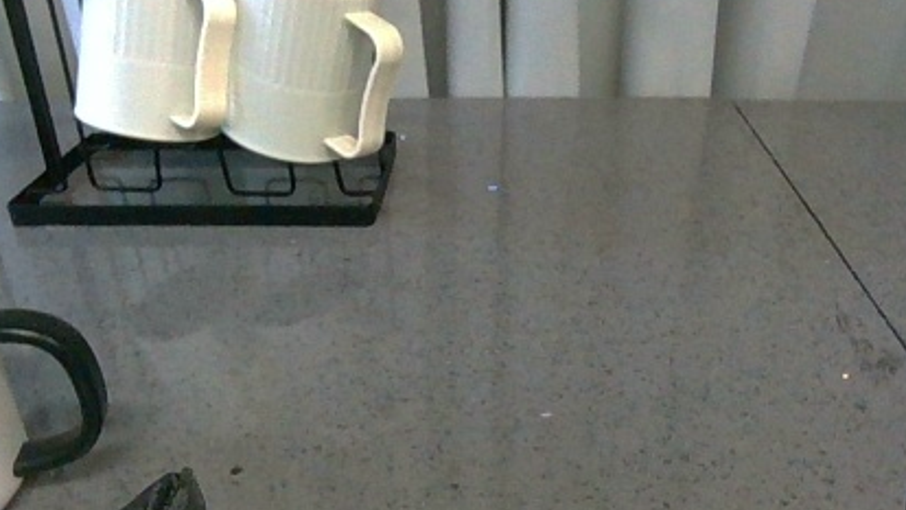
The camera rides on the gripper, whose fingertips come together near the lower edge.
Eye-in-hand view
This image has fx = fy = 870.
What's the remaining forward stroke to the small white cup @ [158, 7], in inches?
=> ~15.4 in
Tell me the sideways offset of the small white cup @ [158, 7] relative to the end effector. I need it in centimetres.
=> 16.6 cm left
